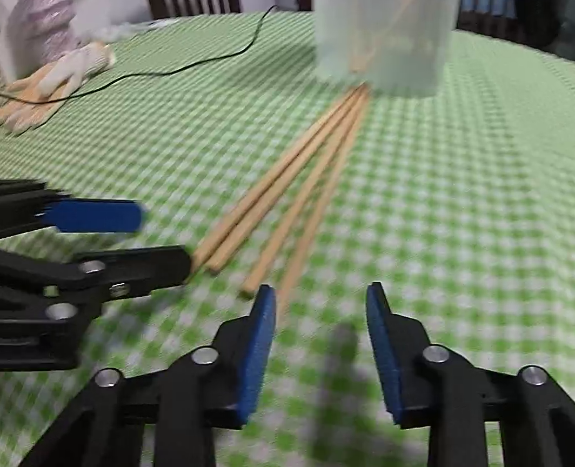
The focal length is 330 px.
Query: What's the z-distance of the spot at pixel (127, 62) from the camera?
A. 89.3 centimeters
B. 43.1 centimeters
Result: B.
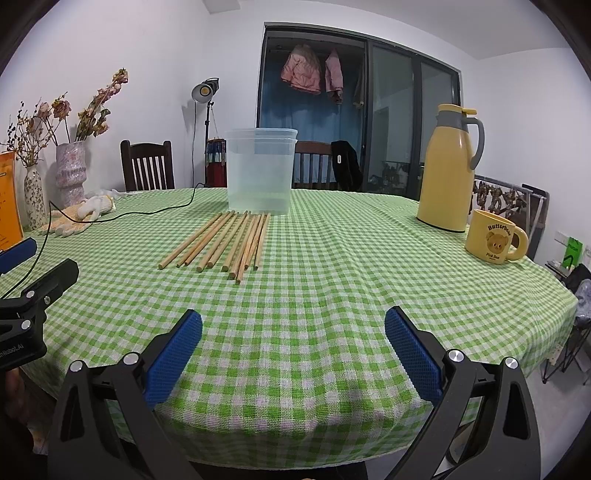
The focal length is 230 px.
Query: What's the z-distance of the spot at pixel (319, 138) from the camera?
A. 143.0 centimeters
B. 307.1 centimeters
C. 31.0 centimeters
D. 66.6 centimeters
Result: B.
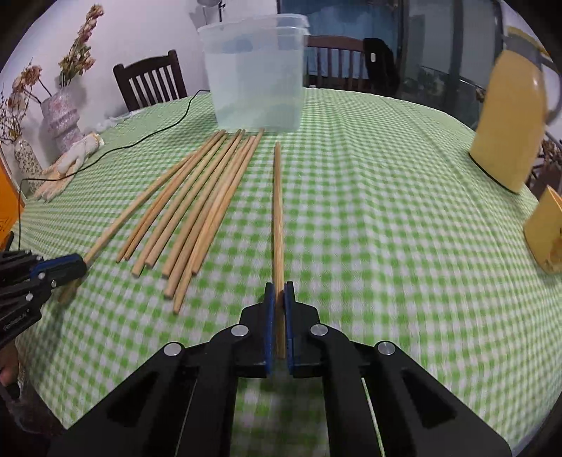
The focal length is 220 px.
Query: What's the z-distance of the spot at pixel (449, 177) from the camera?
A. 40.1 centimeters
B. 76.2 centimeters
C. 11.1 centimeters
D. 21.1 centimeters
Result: D.
